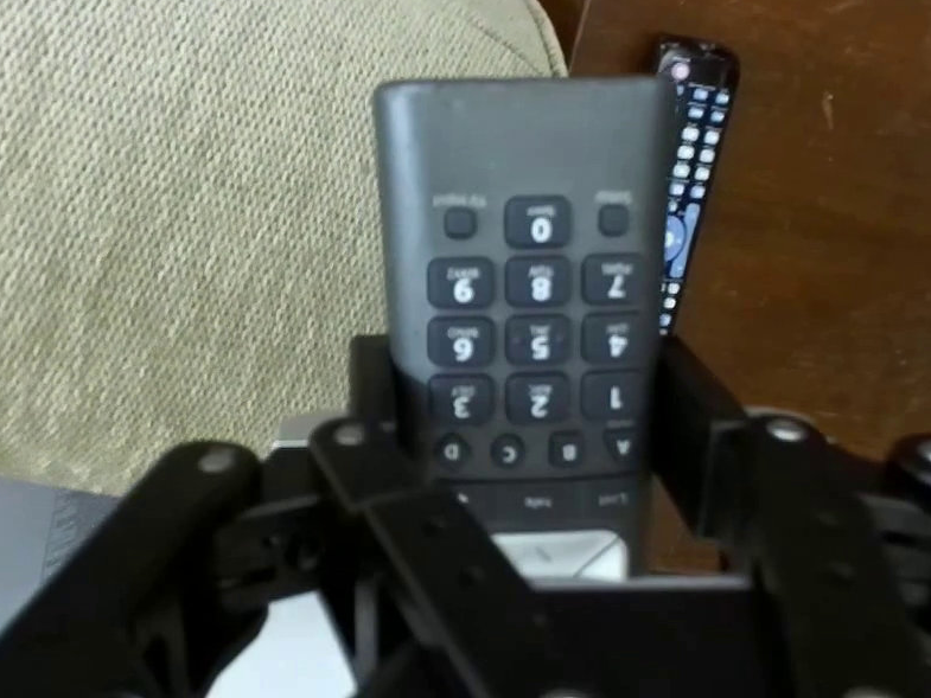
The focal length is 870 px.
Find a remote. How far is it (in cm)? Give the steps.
Pixel: (525, 160)
Opposite edges: (388, 333), (654, 326)
Size in the image = √((654 - 388)² + (333 - 326)²) = 266 px
Physical size ≈ 4.6 cm
Distance = focal length × physical size / size in the image = 870 × 4.6 / 266 = 15.0 cm
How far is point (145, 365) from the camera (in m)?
0.300
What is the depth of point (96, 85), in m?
0.279
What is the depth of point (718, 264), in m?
0.494
